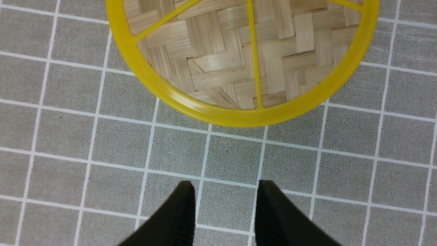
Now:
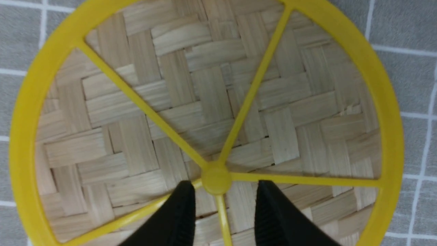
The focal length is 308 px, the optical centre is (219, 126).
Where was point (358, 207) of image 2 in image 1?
[346, 24]
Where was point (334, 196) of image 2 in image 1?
[328, 9]
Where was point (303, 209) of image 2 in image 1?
[305, 14]
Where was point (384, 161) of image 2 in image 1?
out of view
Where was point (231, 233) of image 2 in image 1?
[254, 24]
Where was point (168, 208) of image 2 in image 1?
on the gripper
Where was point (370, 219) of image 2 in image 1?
[356, 35]
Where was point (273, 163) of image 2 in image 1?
out of view
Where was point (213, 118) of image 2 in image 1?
out of view
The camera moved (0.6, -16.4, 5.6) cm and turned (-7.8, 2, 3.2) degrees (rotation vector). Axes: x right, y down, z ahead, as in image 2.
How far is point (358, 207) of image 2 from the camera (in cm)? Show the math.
Match in image 1: (346, 24)
Lens distortion: small
With the camera's turn undone = (346, 24) rotated by (7.8, -2, -3.2) degrees = (333, -30)
Shift in y = -30 - 207 = -237 px
Pixels from centre = -30 - 126 = -156 px
Depth = (focal length * move down - pixels from centre * move ahead) / shift = (308 * (-16.4) - (-156) * 5.6) / (-237) = (-5051.2 - (-873.6)) / (-237) = -4177.6 / (-237) = 17.6 cm
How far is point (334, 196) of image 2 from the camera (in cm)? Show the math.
Match in image 1: (328, 9)
Lens distortion: small
With the camera's turn undone = (328, 9) rotated by (7.8, -2, -3.2) degrees = (315, -46)
Shift in y = -46 - 196 = -242 px
Pixels from centre = -46 - 126 = -172 px
Depth = (focal length * move down - pixels from centre * move ahead) / shift = (308 * (-16.4) - (-172) * 5.6) / (-242) = (-5051.2 - (-963.2)) / (-242) = -4088 / (-242) = 16.9 cm
